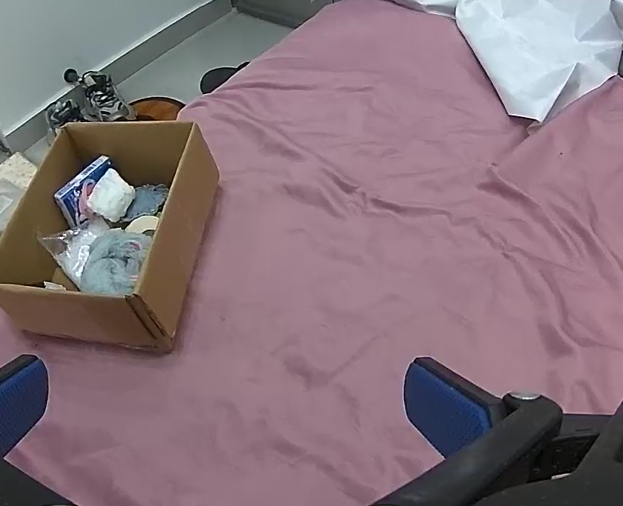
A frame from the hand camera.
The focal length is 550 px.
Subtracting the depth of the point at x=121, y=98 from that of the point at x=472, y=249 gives -918 mm.
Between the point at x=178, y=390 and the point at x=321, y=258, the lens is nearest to the point at x=178, y=390.
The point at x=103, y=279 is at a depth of 429 mm.
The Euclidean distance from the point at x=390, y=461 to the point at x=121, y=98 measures 1303 mm.
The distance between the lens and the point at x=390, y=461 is 374 mm.
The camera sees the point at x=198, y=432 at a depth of 412 mm.
